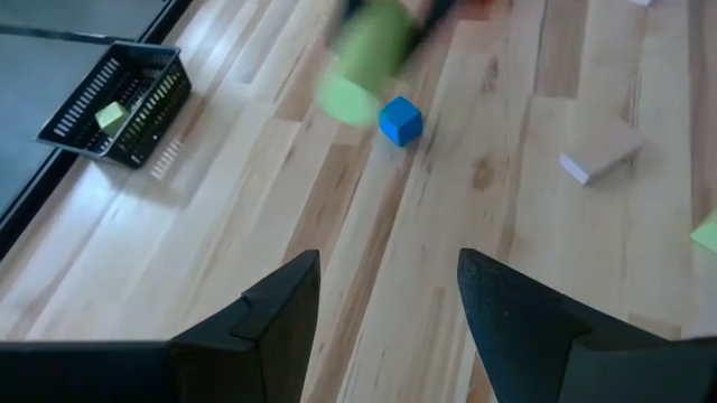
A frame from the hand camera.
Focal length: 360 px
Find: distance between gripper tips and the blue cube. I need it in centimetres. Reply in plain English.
25cm in a straight line.

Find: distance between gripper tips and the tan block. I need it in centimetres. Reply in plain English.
27cm in a straight line.

